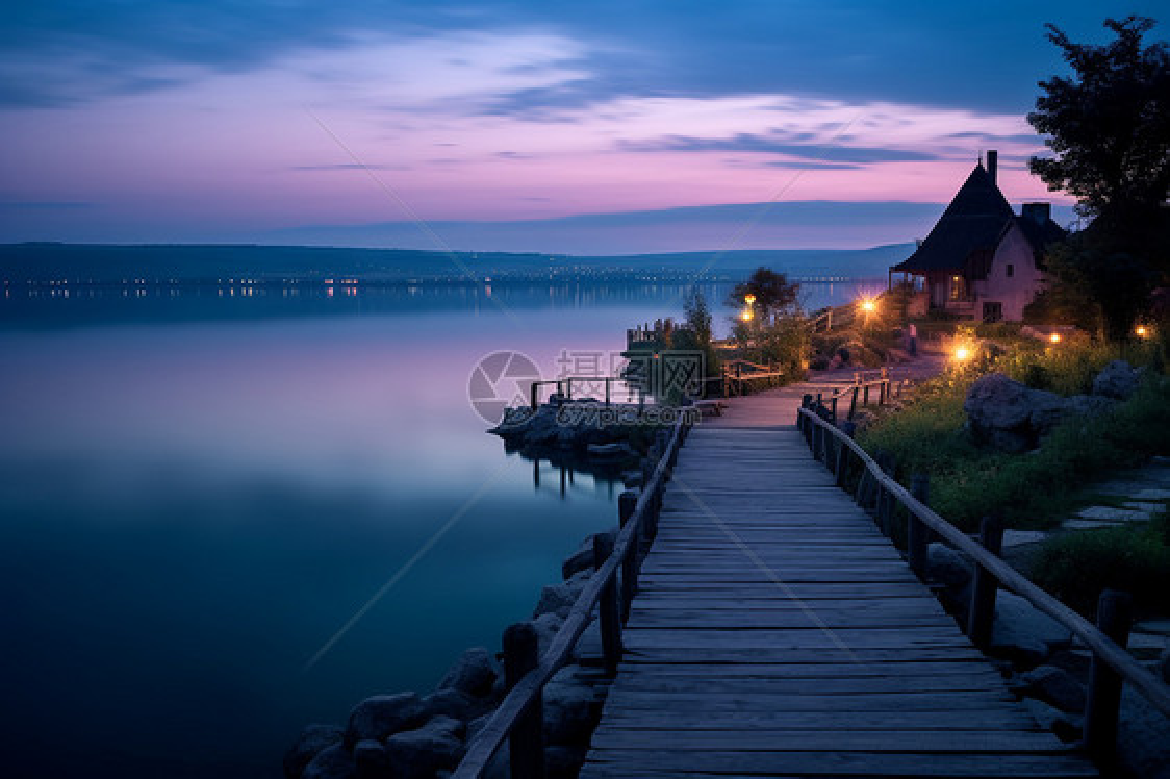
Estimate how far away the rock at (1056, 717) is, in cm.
514.8
